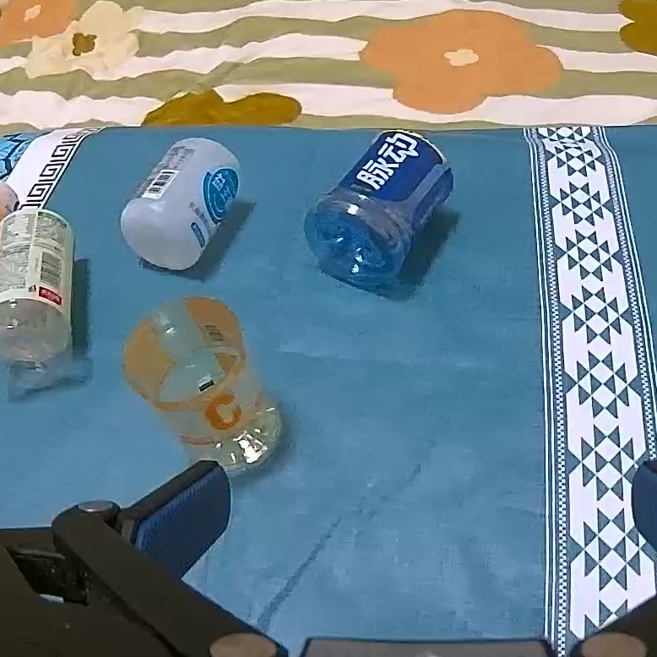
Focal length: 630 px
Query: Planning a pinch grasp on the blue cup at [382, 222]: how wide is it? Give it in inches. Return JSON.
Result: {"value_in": 2.2}
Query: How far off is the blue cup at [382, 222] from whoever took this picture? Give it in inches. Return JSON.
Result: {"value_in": 13.7}
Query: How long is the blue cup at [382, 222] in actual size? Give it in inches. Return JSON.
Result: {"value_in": 4.1}
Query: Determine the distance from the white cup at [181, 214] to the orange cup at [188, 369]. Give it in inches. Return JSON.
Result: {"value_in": 5.2}
